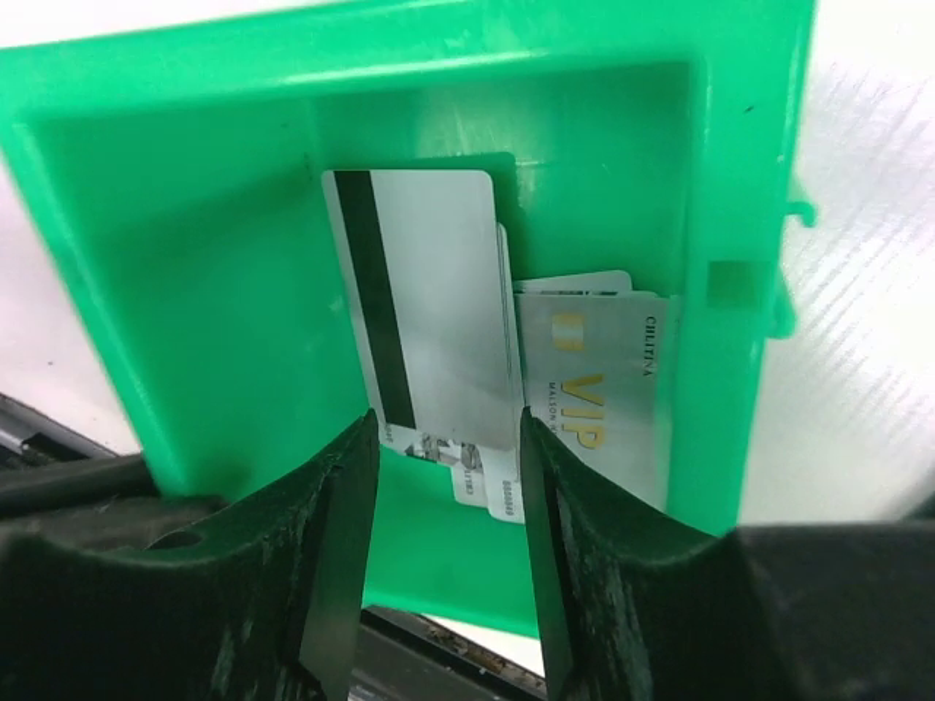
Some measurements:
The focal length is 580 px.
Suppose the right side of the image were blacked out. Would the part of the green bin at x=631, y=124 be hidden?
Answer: Yes
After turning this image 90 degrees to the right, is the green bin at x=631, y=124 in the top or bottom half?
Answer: Bottom
